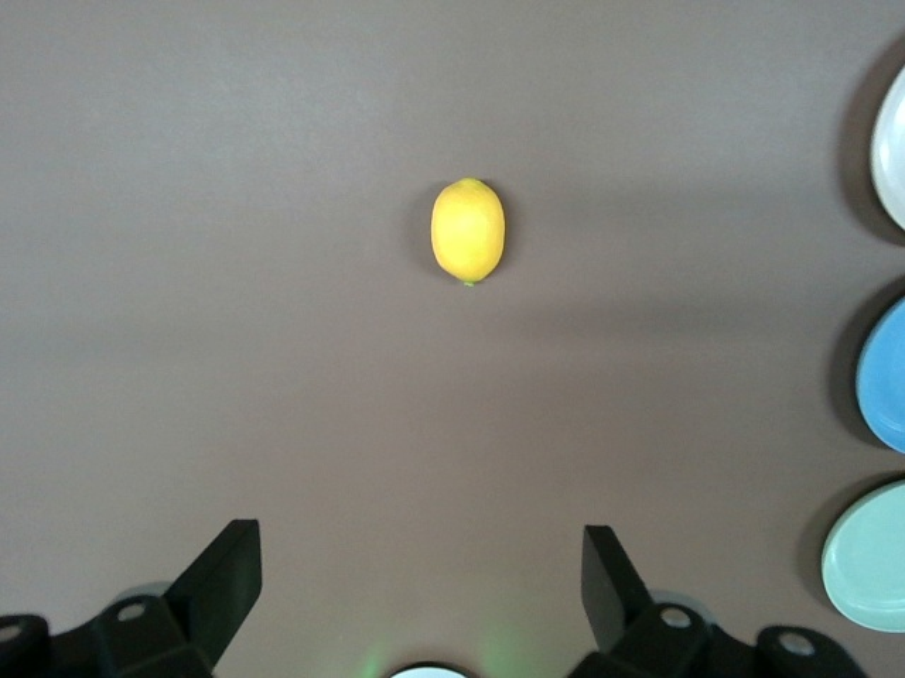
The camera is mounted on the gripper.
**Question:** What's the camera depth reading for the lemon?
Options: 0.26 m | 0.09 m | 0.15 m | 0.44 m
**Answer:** 0.44 m

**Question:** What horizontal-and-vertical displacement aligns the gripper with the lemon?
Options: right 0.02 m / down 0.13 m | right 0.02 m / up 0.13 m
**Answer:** right 0.02 m / up 0.13 m

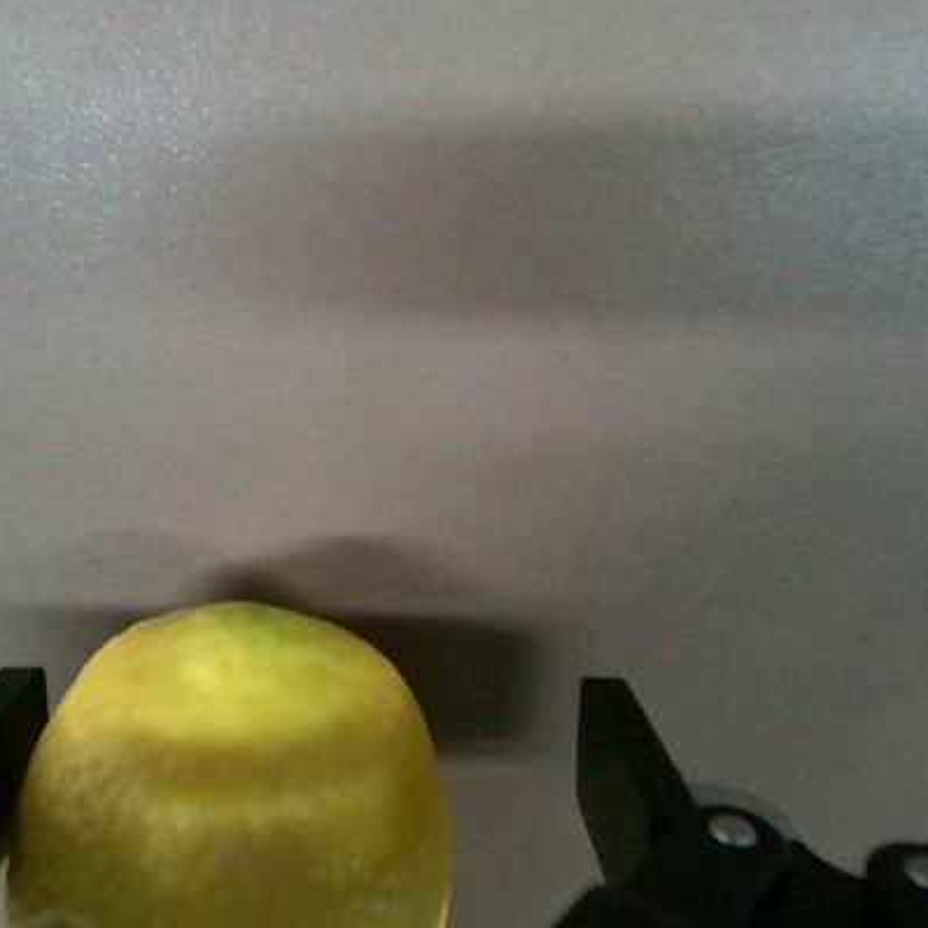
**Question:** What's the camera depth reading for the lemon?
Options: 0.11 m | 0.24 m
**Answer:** 0.11 m

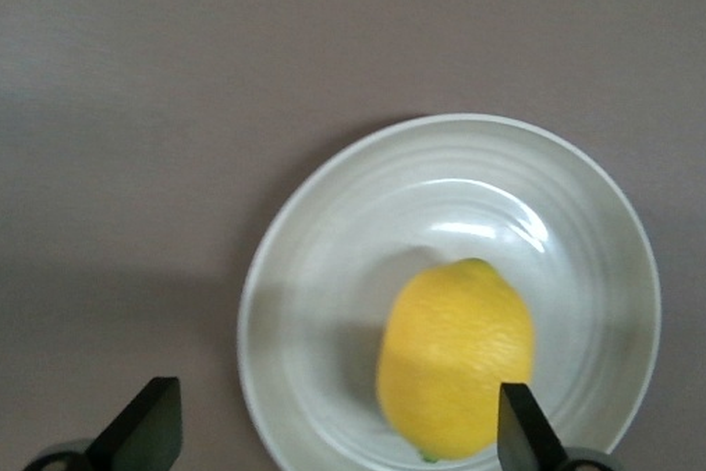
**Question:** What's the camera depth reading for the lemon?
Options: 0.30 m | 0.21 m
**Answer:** 0.21 m

